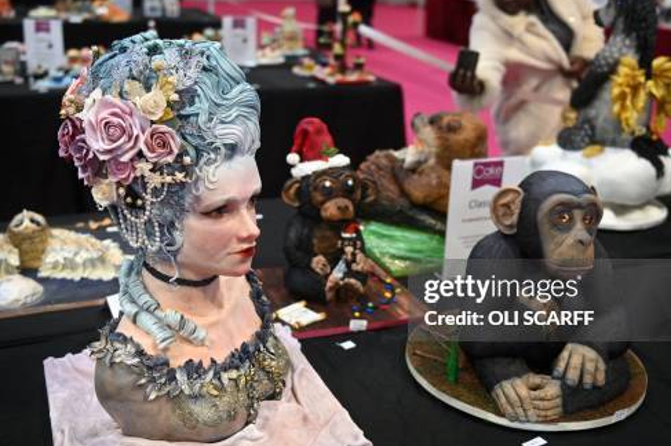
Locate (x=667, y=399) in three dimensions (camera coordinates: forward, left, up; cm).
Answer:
(156, -65, -35)

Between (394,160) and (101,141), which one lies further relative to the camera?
(394,160)

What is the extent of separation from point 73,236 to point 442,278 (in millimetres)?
1191

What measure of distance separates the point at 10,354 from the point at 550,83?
2138 mm

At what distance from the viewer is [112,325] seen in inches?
52.0

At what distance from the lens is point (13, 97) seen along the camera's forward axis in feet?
10.6

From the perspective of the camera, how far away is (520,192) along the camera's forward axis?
140 centimetres

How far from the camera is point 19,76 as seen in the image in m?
3.61

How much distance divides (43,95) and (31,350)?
6.10 feet

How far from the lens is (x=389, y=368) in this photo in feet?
5.38

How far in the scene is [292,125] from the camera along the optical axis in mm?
3665

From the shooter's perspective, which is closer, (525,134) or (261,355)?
(261,355)

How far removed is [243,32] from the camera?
166 inches

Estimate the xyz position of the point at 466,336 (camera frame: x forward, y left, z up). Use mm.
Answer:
(1460, -242, -210)

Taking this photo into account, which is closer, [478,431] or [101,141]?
[101,141]

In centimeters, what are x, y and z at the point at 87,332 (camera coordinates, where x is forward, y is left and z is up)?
(179, 56, -25)

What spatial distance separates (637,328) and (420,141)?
3.27ft

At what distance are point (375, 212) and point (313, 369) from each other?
1.01m

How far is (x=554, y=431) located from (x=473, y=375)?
0.19 metres

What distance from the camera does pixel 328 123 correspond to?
12.4 feet

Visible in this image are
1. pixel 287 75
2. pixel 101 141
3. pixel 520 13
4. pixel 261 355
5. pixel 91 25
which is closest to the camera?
pixel 101 141

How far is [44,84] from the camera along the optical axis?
11.2 ft

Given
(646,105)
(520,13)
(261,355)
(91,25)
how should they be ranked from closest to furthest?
(261,355) → (646,105) → (520,13) → (91,25)
